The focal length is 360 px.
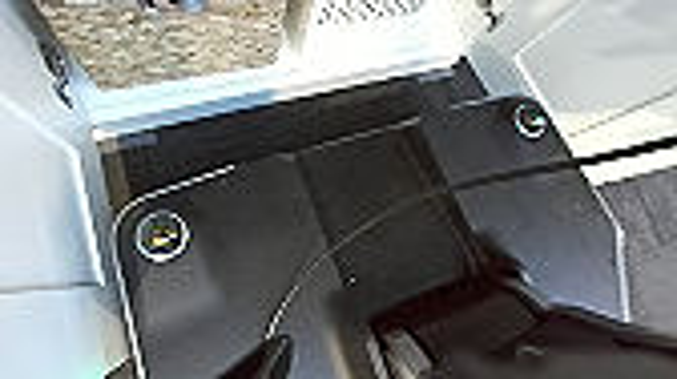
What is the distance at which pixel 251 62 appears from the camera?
661 mm

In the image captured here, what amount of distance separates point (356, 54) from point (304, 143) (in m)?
0.216

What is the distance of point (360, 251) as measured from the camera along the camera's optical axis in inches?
18.83

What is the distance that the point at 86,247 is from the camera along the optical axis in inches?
17.91

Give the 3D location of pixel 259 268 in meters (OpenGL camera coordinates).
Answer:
(-0.085, -0.079, -0.416)

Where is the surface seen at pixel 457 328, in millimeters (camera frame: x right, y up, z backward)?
(124, -130, -362)

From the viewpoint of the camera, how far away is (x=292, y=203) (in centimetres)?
45.1

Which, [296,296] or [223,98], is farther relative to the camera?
[223,98]

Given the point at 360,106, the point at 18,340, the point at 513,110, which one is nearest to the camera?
the point at 18,340

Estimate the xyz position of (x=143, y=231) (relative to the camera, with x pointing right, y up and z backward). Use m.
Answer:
(-0.207, -0.036, -0.392)

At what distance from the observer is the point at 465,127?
0.547 m

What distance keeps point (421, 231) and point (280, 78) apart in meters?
0.415

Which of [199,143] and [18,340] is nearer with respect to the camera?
[18,340]

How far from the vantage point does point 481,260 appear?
48.3 cm

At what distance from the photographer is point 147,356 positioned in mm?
365

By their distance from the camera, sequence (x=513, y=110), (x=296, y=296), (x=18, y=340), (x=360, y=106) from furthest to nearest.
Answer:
(x=360, y=106), (x=513, y=110), (x=296, y=296), (x=18, y=340)

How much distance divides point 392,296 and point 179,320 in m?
0.251

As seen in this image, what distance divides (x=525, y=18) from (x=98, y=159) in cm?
80.9

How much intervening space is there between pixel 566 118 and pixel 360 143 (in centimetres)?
44.6

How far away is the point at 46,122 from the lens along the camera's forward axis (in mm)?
453

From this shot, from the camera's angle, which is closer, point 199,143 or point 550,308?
point 550,308

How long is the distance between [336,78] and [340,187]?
351 mm

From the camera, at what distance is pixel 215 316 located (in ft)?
1.277
